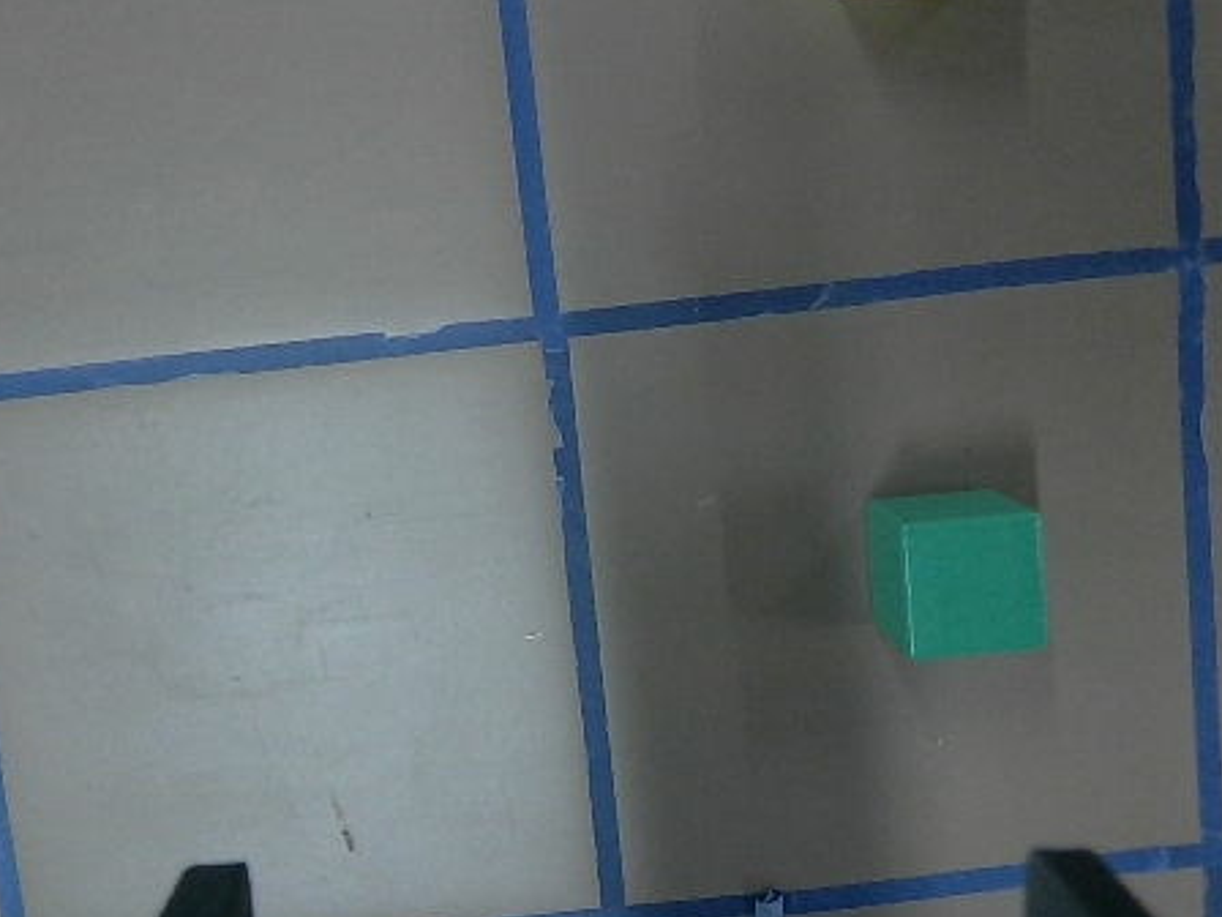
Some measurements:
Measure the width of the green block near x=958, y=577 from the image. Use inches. ~2.4 in
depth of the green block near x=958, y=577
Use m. ~0.441 m
